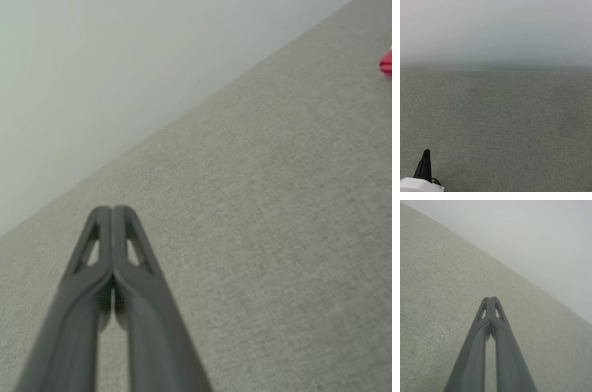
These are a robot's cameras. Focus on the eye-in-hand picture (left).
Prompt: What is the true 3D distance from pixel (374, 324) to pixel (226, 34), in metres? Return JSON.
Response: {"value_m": 0.517}

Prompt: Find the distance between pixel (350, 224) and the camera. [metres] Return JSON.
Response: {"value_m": 0.224}

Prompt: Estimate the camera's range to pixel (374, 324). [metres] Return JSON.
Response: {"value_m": 0.186}

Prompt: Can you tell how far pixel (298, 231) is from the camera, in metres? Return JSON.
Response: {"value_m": 0.237}

